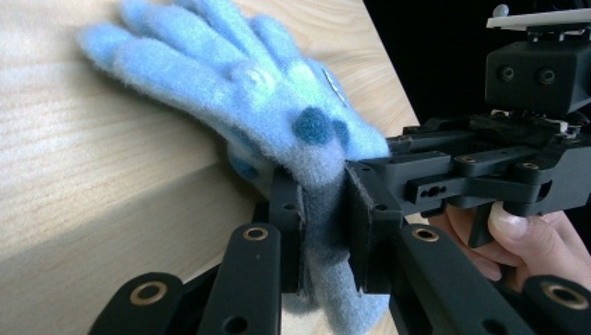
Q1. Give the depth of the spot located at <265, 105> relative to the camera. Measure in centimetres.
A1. 8.7 cm

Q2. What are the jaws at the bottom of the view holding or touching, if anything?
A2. They are holding part of a fuzzy, light blue fabric item.

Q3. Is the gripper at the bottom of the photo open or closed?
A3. Closed around the fabric

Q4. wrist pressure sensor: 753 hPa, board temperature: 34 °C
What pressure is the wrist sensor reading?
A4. 753 hPa

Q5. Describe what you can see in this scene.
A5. A fuzzy light blue fabric item with darker blue spots lies on a pale wooden surface, with part of it between black gripper jaws. On the right is another black mechanical device with a person's hand on it. The background at the upper right is dark.

